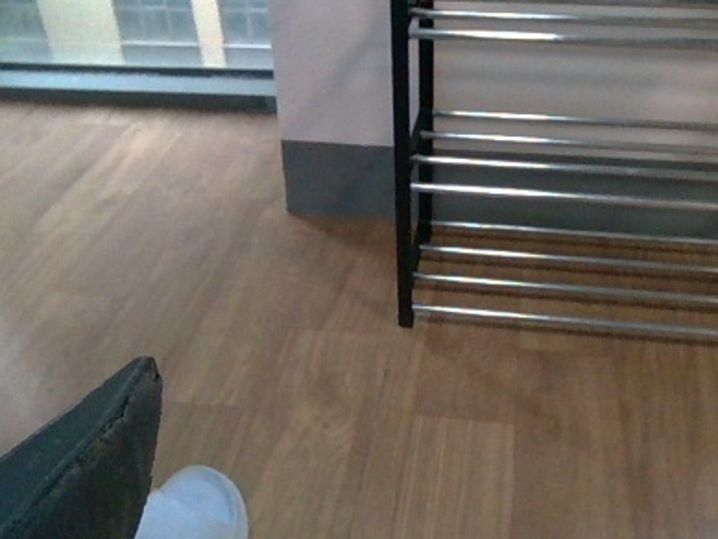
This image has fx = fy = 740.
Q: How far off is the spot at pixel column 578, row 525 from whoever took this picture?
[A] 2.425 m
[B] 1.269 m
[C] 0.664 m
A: [C]
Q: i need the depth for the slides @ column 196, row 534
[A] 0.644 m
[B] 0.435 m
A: [A]
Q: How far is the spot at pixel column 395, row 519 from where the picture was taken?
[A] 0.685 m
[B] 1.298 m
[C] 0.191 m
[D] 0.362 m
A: [A]
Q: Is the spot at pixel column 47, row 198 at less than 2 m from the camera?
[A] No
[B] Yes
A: [B]
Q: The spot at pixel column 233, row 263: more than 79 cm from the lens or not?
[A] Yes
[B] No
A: [A]
